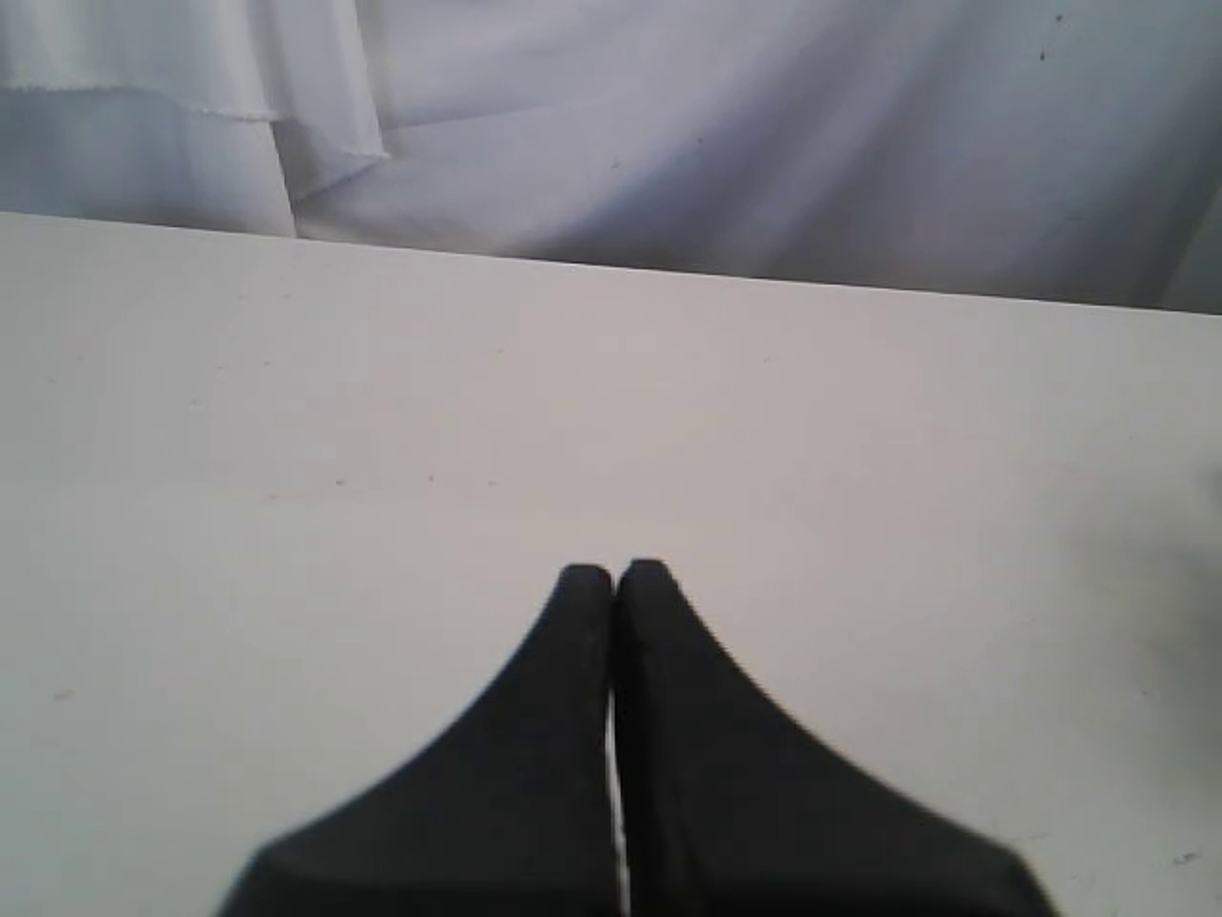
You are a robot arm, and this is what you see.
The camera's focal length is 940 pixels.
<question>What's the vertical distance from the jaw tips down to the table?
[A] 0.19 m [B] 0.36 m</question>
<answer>A</answer>
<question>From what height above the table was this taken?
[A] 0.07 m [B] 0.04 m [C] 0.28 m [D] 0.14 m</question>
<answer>C</answer>
